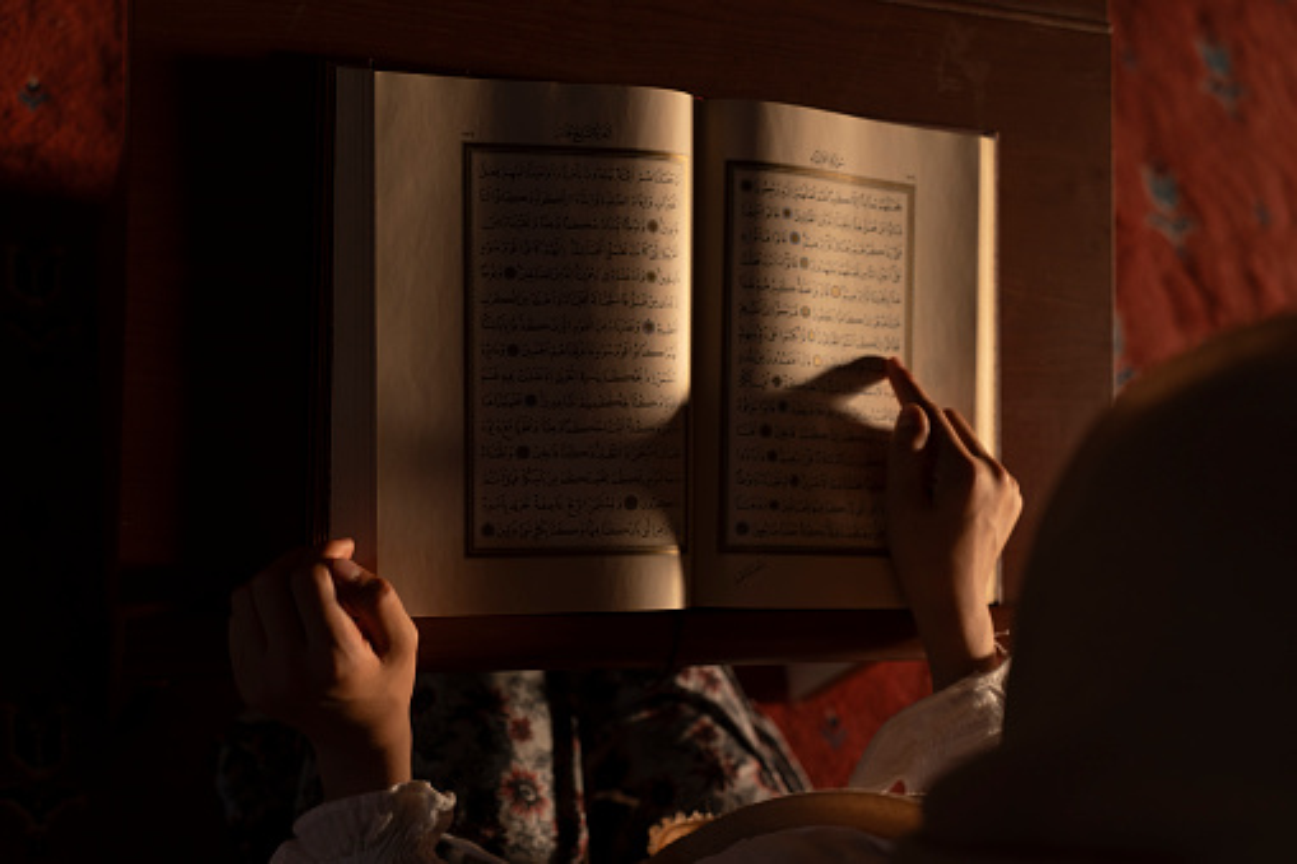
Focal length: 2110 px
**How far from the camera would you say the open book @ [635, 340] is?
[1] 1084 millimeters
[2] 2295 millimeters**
1

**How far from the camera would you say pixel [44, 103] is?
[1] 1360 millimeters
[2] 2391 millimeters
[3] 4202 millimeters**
1

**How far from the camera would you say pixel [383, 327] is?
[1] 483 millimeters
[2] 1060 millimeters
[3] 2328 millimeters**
2

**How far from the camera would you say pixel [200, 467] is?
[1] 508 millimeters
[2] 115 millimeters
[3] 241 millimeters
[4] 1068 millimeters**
4

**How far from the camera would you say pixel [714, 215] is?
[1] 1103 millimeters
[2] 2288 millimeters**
1

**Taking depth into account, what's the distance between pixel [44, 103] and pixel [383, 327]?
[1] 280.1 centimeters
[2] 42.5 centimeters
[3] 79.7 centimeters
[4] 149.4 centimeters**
2

